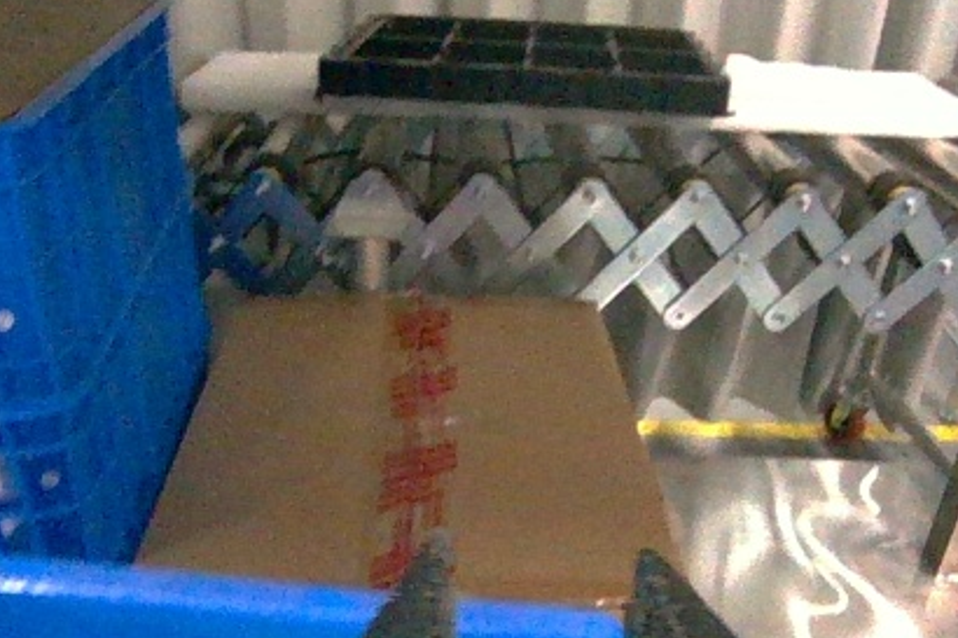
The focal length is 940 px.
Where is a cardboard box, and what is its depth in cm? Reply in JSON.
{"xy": [361, 417], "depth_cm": 79.6}
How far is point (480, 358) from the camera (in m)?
0.881
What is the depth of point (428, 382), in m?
0.847
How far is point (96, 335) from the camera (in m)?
0.583
